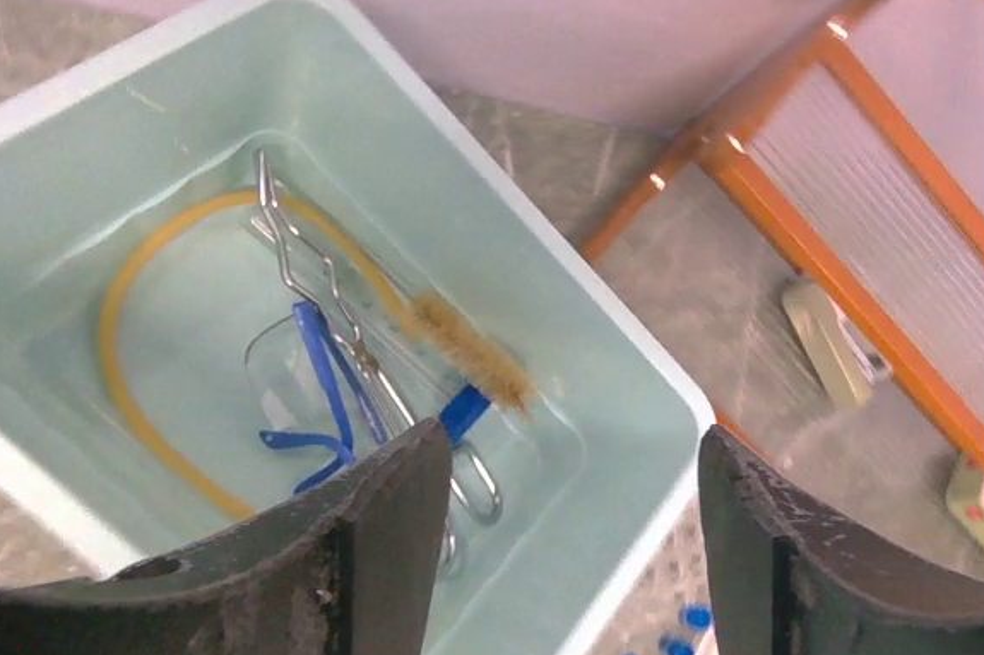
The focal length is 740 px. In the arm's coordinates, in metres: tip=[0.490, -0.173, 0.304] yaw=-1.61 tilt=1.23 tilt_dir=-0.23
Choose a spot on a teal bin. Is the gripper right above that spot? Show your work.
Teal bin: at (23, 200)
Going straight down, the gripper lands at: (328, 515)
Gap right in the picture ~ -0.139 m
Gap up in the picture ~ 0.105 m
Picture right, in the arm's axes = (cos(yaw), sin(yaw)) = (cos(-1.61), sin(-1.61)) = (-0.039, -0.999)
Picture up, in the arm's axes = (-sin(yaw), cos(yaw)) = (0.999, -0.039)
Move = gap right * picture right + gap up * picture up = -0.139 * (-0.039, -0.999) + 0.105 * (0.999, -0.039) = (0.110, 0.135) m
New position = tip + move = (0.490, -0.173) + (0.110, 0.135) = (0.600, -0.038) m
Distance to move = sqrt(0.110**2 + 0.135**2) = 0.174 m
Lined up (within 0.02 m)? 0.174 >= 0.02, so no
